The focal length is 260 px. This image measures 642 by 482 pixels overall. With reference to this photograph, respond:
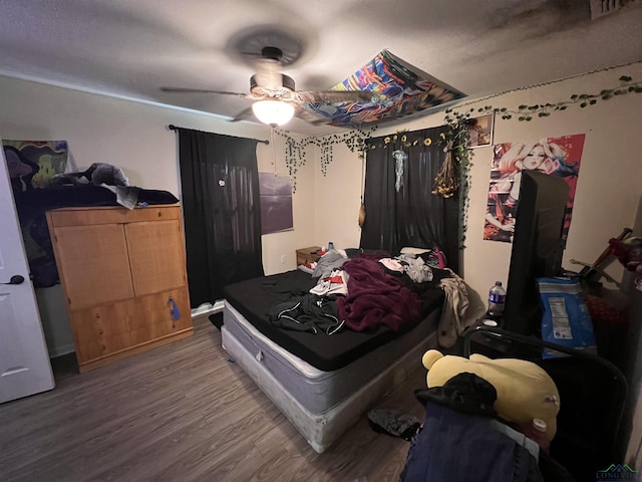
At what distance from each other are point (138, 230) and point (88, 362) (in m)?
1.17

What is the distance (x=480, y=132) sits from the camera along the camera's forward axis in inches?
97.9

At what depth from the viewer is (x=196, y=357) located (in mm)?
2371

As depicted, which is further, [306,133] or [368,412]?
[306,133]

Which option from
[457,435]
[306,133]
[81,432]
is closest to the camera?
[457,435]

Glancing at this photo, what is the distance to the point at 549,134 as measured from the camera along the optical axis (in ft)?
7.07

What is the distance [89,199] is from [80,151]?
0.60 m

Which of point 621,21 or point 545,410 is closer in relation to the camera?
point 545,410

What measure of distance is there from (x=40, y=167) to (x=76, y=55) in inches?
42.3

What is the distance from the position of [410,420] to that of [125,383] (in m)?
2.18

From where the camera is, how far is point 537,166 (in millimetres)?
2227

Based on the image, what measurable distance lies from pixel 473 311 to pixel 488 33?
7.85ft

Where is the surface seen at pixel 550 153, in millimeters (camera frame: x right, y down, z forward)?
(1931, -739, 2162)

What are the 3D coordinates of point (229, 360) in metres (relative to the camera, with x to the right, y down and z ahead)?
(-0.83, 1.09, 2.32)

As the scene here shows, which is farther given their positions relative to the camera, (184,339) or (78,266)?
(184,339)

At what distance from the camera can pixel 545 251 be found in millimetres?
1343

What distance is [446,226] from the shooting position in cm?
274

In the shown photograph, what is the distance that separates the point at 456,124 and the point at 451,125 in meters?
0.05

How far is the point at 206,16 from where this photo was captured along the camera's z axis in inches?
53.3

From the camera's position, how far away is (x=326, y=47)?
164 centimetres

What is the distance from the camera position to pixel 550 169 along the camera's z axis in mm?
2178

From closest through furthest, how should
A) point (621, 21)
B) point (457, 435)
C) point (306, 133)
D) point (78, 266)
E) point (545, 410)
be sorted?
point (457, 435)
point (545, 410)
point (621, 21)
point (78, 266)
point (306, 133)

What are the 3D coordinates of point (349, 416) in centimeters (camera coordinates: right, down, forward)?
(18, 110, 161)
